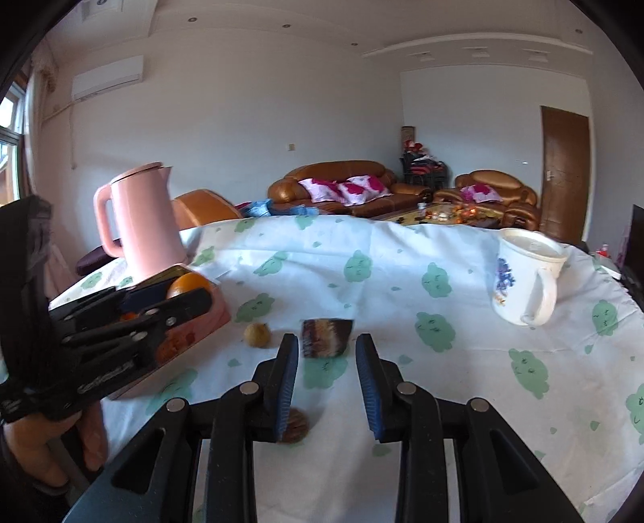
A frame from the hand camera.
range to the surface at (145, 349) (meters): 0.09
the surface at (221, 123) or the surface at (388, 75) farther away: surface at (388, 75)
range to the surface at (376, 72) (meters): 3.07
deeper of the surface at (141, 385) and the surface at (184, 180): surface at (184, 180)
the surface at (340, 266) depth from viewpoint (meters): 0.39
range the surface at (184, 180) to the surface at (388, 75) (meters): 3.86
